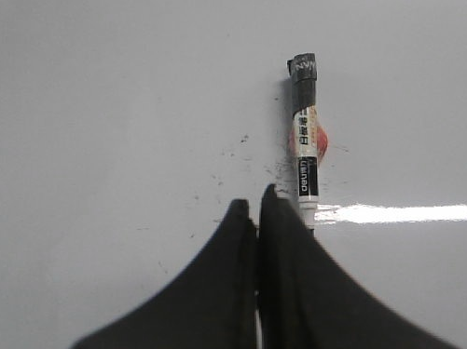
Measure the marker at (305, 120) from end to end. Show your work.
Real size ≈ 12.7 cm
Edge pixels: (300, 54), (314, 227)
Size in pixels = √((314 - 300)² + (227 - 54)²) = 174 px
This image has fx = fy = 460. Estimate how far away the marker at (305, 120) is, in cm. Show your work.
Depth = focal length · real size / size in pixels = 460 · 12.7 / 174 = 33.6 cm
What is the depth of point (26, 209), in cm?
35.4
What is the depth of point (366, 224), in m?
0.34
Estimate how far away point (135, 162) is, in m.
0.36
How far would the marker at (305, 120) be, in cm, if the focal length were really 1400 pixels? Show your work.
Depth = focal length · real size / size in pixels = 1400 · 12.7 / 174 = 102.2 cm
